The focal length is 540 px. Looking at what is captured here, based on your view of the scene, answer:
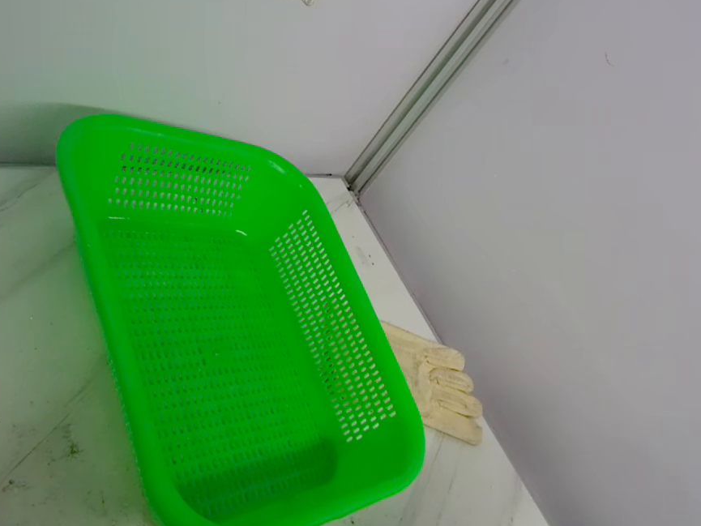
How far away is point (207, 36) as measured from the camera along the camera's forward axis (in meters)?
0.587

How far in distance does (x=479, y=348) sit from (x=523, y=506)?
22.4 centimetres

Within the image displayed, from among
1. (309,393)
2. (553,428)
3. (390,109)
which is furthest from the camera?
(390,109)

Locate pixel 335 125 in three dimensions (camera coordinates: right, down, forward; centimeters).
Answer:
(-1.6, -18.2, 81.8)

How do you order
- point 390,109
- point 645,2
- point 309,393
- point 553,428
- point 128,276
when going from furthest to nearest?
point 390,109 → point 553,428 → point 645,2 → point 309,393 → point 128,276

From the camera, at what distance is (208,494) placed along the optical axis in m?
0.468

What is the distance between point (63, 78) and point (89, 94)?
0.092 feet

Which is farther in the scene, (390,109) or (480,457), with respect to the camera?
(390,109)

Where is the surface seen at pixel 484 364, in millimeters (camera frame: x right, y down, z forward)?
(206, 146, 810)

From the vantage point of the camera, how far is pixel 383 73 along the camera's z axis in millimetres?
779

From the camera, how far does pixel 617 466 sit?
687 mm

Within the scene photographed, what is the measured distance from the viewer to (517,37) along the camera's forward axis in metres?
0.744

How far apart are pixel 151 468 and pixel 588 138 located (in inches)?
23.98

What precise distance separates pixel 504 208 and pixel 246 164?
363 mm

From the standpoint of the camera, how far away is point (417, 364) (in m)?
0.720

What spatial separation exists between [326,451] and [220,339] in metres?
0.153

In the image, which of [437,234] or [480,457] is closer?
[480,457]

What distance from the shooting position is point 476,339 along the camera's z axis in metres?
0.818

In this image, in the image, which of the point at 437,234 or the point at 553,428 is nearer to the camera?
the point at 553,428

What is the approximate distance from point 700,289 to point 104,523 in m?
0.651

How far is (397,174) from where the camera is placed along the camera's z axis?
89.2cm

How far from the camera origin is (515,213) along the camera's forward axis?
2.501ft

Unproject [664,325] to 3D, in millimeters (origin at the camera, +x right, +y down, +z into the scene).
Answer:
(394, 73, 640)
